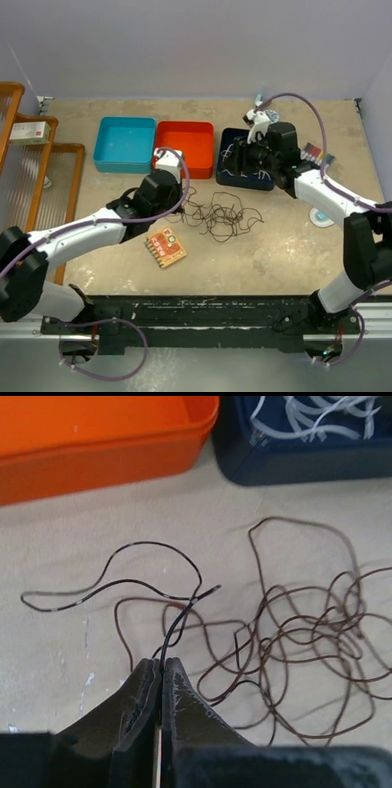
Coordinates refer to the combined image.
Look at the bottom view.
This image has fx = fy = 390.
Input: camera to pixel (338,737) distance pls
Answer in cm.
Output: 27.6
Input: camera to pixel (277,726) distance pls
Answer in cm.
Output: 26.6
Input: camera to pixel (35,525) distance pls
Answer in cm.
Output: 24.9
